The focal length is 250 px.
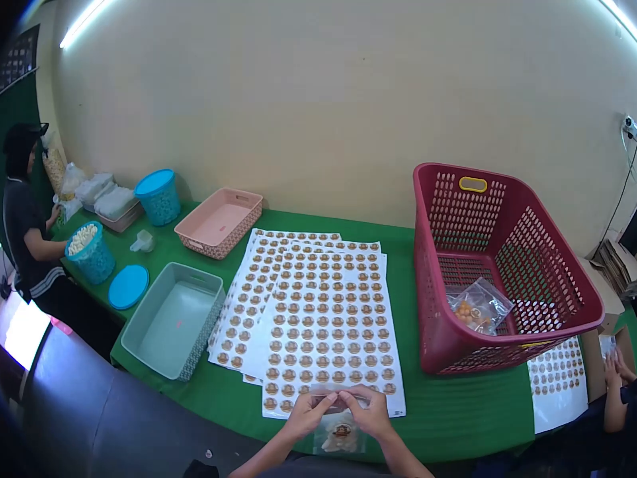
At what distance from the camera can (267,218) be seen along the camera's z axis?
0.951 metres

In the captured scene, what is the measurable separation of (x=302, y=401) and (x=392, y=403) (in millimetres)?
253

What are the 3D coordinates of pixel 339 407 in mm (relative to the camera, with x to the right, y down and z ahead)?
(30, 284, 338)

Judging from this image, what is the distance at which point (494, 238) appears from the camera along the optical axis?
2.286 feet

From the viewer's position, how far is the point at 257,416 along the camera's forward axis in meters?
0.434

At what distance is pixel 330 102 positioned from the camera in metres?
0.676

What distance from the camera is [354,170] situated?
0.736 meters

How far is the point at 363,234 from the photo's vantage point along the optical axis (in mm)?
854

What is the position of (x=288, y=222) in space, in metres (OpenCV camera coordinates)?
(-0.115, -0.064, 0.931)

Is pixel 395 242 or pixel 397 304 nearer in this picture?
pixel 397 304

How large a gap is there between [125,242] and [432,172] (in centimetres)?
128.1

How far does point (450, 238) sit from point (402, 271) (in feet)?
0.725

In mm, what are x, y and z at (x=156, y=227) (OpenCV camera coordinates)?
(-747, -44, 944)

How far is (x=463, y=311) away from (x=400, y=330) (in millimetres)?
188

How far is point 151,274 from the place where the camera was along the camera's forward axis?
73.1 cm

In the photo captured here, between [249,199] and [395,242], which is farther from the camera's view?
[249,199]

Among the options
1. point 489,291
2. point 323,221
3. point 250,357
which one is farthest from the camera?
point 323,221

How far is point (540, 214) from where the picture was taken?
1.620 ft

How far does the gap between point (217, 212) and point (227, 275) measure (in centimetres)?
30.4

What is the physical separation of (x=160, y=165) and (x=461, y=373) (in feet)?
5.623

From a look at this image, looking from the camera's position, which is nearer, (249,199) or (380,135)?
(380,135)

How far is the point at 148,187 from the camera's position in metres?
0.849

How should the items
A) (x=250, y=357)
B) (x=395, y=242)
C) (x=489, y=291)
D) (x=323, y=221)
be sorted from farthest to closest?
(x=323, y=221)
(x=395, y=242)
(x=489, y=291)
(x=250, y=357)
